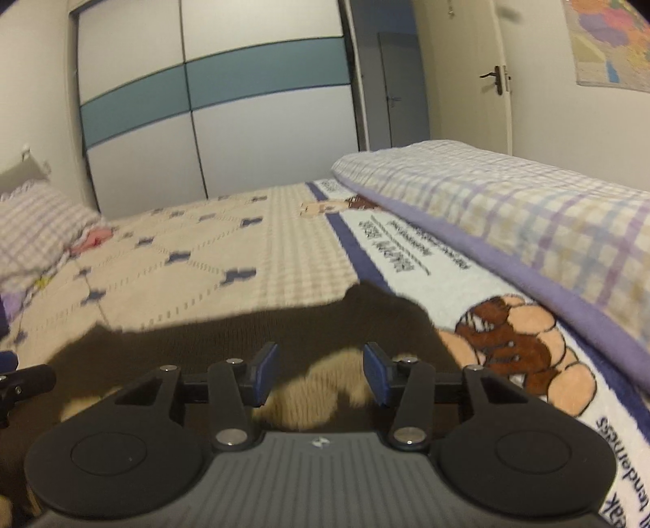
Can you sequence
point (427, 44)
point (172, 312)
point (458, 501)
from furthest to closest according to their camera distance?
point (427, 44) > point (172, 312) > point (458, 501)

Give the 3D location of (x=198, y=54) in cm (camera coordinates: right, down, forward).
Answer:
(-64.9, -118.8, 120.5)

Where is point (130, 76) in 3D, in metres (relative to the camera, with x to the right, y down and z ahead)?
(-1.076, -1.137, 1.184)

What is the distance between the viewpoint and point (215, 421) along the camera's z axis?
0.200 feet

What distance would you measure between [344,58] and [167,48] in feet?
3.257

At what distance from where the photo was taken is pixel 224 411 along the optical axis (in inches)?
2.60

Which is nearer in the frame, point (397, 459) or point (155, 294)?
point (397, 459)

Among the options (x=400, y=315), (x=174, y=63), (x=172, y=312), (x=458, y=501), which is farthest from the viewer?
(x=174, y=63)

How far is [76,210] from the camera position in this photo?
0.820m

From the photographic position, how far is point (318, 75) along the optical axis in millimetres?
1345

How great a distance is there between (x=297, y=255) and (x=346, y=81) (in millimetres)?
1346

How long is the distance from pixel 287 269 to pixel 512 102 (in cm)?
176.2

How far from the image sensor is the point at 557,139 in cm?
107.5

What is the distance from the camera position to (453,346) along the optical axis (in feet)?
0.820

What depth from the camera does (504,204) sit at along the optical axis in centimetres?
35.7

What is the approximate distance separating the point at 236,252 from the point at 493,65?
1.806m

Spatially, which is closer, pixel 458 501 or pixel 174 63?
pixel 458 501

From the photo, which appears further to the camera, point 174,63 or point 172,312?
point 174,63

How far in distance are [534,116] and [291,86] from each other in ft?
4.398

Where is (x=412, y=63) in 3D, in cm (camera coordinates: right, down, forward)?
(110.2, -251.7, 282.4)

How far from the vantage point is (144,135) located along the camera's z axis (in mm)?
1360

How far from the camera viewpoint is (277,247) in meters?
0.554

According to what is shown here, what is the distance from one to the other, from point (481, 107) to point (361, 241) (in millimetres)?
1693
